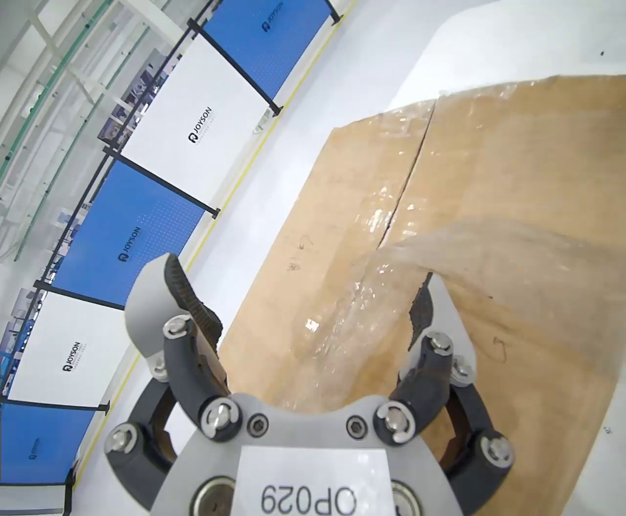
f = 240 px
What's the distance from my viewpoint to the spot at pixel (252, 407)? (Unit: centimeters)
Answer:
6.5 cm
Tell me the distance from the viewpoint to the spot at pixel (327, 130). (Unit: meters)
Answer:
1.956 m
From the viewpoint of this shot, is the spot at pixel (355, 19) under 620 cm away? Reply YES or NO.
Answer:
YES
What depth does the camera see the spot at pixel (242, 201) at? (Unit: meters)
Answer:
2.461 m
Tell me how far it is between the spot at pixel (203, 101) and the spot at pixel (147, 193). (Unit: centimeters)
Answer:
109.2 cm
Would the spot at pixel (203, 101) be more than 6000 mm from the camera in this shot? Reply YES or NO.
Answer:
NO
